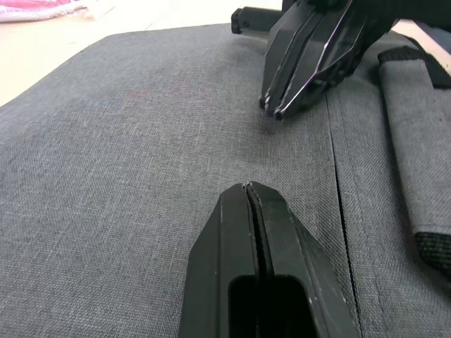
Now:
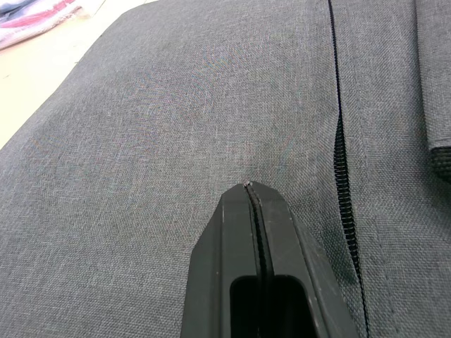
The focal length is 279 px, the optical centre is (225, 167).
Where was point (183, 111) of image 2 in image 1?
[174, 138]
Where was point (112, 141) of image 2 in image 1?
[85, 154]
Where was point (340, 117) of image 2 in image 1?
[338, 171]
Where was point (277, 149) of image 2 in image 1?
hidden
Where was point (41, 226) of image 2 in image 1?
out of view
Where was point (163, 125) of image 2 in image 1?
[149, 148]
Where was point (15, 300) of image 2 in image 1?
out of view
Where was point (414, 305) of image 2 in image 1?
out of view
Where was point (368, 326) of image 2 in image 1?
out of view
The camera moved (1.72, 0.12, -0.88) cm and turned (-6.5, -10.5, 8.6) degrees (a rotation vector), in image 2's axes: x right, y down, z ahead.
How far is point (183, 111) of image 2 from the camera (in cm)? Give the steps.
In image 1: (174, 138)
Lens distortion: small
Without the rotation = (174, 138) rotated by (6.5, 10.5, -8.6) degrees = (219, 111)
Parallax in x = 219 − 183 = 36 px
Pixels from centre = 219 − 225 = -6 px
Depth = (focal length × move right − pixels from centre × move ahead) / parallax = (279 × 1.72 − (-6) × (-0.88)) / 36 = (479.88 − 5.28) / 36 = 474.6 / 36 = 13.2 cm
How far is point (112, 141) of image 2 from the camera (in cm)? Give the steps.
In image 1: (85, 154)
Lens distortion: small
Without the rotation = (85, 154) rotated by (6.5, 10.5, -8.6) degrees = (141, 140)
Parallax in x = 141 − 112 = 29 px
Pixels from centre = 141 − 225 = -84 px
Depth = (focal length × move right − pixels from centre × move ahead) / parallax = (279 × 1.72 − (-84) × (-0.88)) / 29 = (479.88 − 73.92) / 29 = 405.96 / 29 = 14.0 cm
